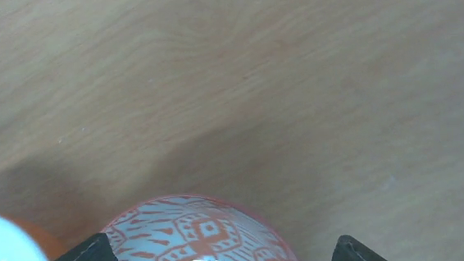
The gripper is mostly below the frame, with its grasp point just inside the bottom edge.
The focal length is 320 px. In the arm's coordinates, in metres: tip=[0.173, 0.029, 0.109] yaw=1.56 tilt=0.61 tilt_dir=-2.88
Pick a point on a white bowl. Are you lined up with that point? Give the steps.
White bowl: at (0, 255)
Where the gripper would land, going straight down: (255, 216)
Offset right in the picture: about -0.154 m
Offset up in the picture: about -0.025 m
Picture right, in the arm's axes = (cos(yaw), sin(yaw)) = (cos(1.56), sin(1.56)) = (0.011, 1.000)
Picture up, in the arm's axes = (-sin(yaw), cos(yaw)) = (-1.000, 0.011)
Move = offset right * picture right + offset up * picture up = -0.154 * (0.011, 1.000) + (-0.025) * (-1.000, 0.011) = (0.023, -0.154) m
Goal = tip + move = (0.173, 0.029) + (0.023, -0.154) = (0.196, -0.125) m
Distance to move = sqrt(0.023^2 + (-0.154)^2) = 0.156 m
Lined up (within 0.02 m)? 0.156 >= 0.02, so no
